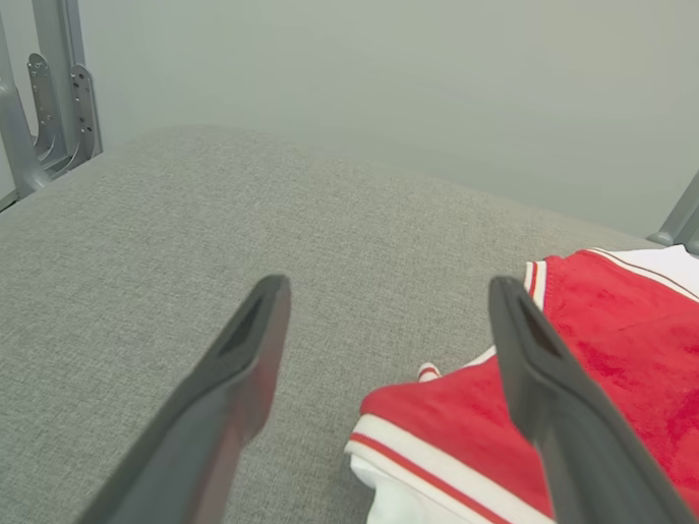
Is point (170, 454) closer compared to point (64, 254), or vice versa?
point (170, 454)

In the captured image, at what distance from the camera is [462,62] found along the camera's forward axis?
63.1 cm

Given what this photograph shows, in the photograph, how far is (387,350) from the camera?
26.5 cm

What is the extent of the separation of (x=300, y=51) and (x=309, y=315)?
1.625 feet

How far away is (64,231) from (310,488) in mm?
217

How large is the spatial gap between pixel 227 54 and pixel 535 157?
1.476 ft

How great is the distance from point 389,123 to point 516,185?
0.207 meters

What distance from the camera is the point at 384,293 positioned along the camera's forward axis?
0.982 ft

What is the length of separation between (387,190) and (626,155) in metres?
0.444

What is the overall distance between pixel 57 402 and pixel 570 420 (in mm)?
218

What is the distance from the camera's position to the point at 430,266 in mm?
329

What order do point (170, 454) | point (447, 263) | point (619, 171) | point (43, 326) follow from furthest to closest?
point (619, 171)
point (447, 263)
point (43, 326)
point (170, 454)

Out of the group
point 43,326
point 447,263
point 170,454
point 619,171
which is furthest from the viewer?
point 619,171

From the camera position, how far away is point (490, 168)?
0.707 metres

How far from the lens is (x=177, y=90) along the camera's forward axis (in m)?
0.726

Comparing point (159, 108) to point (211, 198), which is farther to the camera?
point (159, 108)

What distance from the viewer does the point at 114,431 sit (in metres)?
0.210

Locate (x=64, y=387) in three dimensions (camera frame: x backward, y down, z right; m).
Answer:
(-0.223, 0.056, -0.127)

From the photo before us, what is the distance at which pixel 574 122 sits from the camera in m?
0.651

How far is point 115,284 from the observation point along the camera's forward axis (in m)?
0.275

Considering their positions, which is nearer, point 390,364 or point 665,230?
point 390,364

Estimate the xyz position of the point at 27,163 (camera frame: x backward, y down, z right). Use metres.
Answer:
(-0.711, -0.141, -0.456)

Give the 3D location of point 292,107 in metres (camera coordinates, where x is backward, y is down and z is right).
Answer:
(-0.707, -0.220, -0.080)
